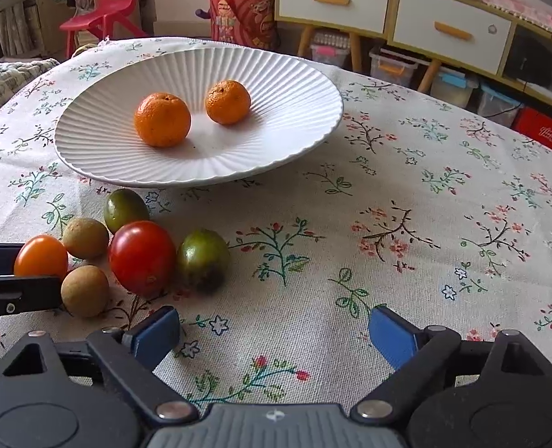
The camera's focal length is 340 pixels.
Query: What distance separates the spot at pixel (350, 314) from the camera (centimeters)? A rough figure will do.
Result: About 16 cm.
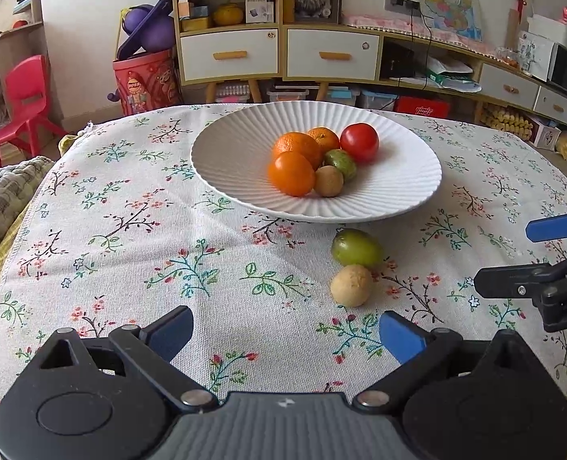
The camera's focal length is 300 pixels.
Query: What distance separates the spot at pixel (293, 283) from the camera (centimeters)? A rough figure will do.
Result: About 18 cm.
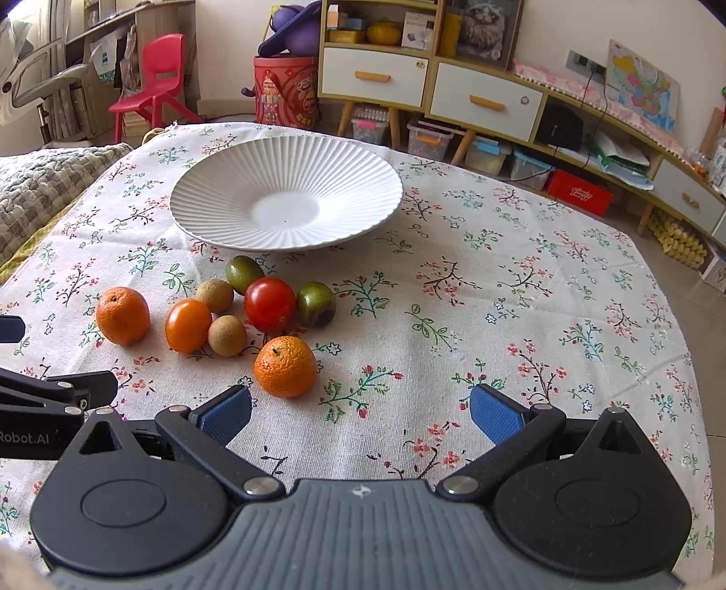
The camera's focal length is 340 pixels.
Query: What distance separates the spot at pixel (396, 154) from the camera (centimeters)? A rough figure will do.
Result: About 42 cm.
